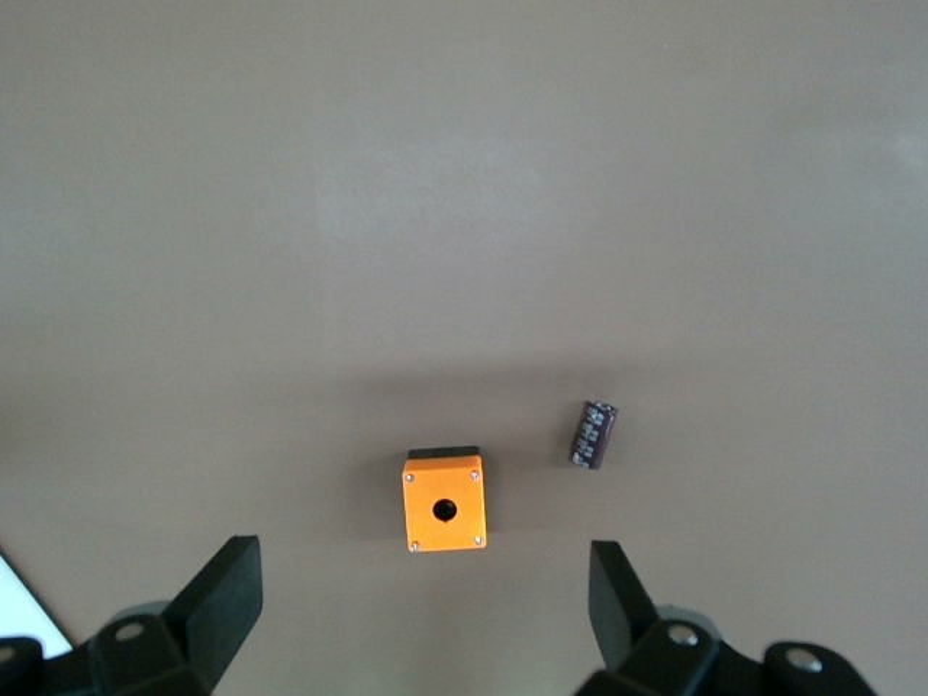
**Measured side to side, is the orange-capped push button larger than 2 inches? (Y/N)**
Y

